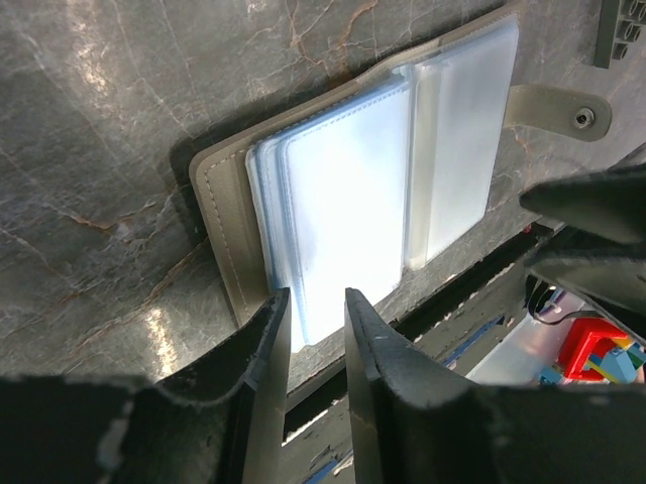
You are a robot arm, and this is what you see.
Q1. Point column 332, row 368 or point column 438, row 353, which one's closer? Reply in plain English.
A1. Between point column 332, row 368 and point column 438, row 353, the nearer to the camera turns out to be point column 332, row 368.

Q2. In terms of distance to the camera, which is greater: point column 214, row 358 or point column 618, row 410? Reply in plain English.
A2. Between point column 214, row 358 and point column 618, row 410, the object deeper in the scene is point column 214, row 358.

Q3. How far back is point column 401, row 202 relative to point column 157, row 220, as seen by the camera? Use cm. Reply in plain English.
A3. The depth gap between point column 157, row 220 and the farther point column 401, row 202 is 5.8 centimetres.

